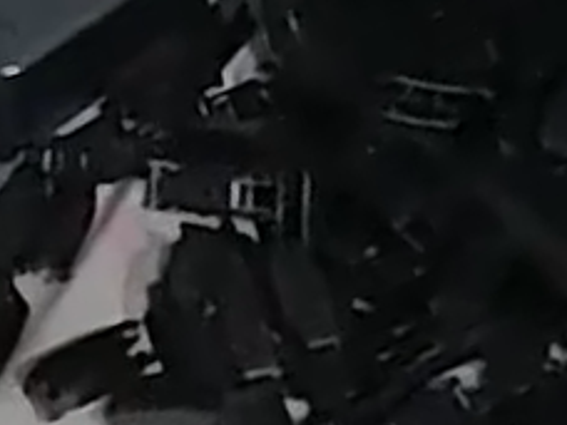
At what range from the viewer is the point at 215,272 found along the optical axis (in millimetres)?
548

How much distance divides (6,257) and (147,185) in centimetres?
6.4

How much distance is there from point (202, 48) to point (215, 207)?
3.54 inches

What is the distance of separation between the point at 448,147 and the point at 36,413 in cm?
17.0

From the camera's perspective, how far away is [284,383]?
54.2 cm

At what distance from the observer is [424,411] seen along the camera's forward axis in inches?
20.52

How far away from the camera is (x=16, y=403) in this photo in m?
0.523

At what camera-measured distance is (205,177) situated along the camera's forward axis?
58.3cm

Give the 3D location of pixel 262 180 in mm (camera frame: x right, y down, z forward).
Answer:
(-8, -12, 573)

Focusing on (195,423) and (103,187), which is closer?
(195,423)

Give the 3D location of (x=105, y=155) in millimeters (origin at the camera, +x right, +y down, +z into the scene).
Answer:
(-68, -22, 594)

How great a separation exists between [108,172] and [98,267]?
0.149 feet

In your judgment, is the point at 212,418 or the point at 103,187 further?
the point at 103,187

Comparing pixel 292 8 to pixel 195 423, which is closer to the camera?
pixel 195 423

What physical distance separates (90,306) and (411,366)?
11.3 cm

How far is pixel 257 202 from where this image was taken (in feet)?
1.883

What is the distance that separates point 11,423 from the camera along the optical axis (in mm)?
520

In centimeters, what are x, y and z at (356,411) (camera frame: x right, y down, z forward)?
(2.4, 6.6, 53.1)

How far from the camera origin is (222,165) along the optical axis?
58.5cm

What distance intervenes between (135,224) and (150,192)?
0.047 ft

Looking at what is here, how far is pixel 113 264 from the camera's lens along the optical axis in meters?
0.567
